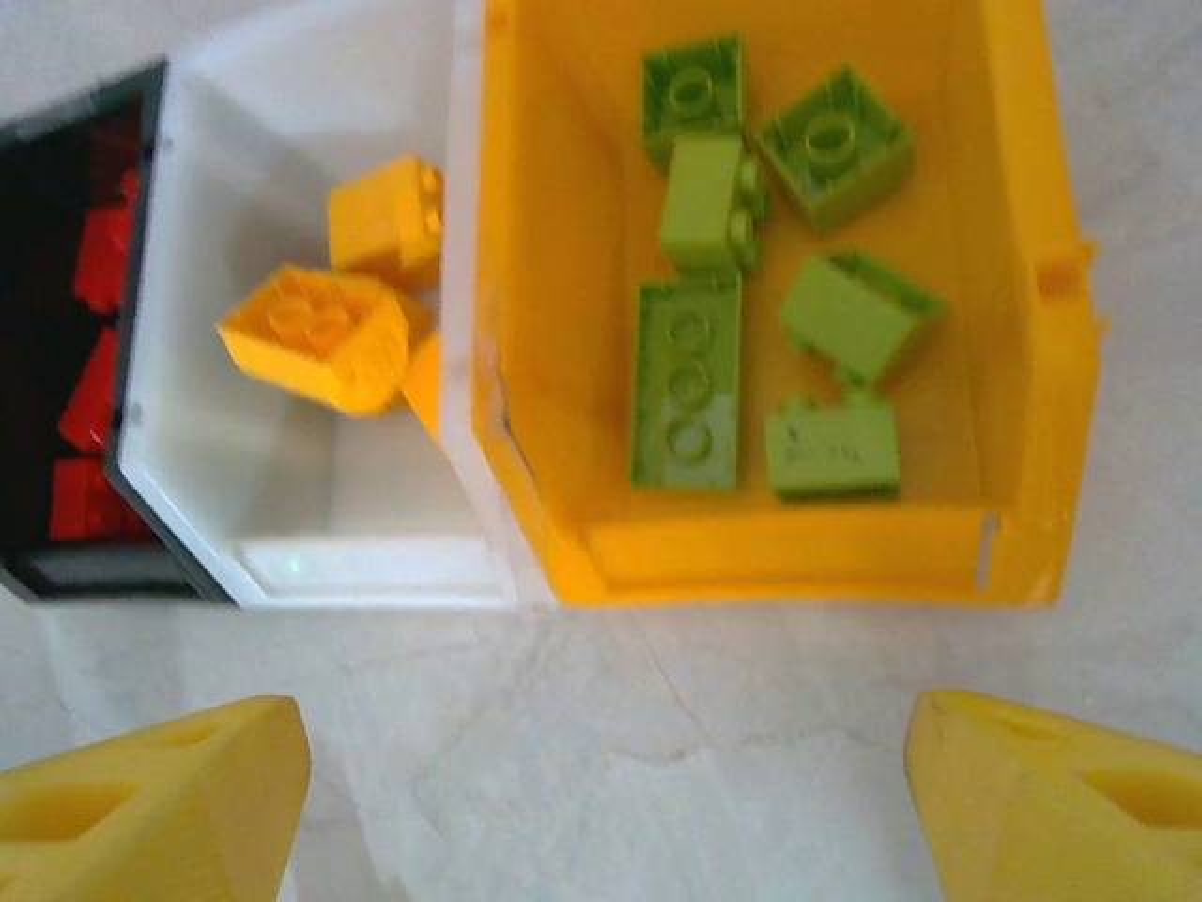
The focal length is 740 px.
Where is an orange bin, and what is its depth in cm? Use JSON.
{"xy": [791, 555], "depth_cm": 17.4}
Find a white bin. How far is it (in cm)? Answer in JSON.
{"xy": [284, 495], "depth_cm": 25.9}
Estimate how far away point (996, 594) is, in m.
0.162
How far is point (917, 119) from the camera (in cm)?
21.5
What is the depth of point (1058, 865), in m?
0.064
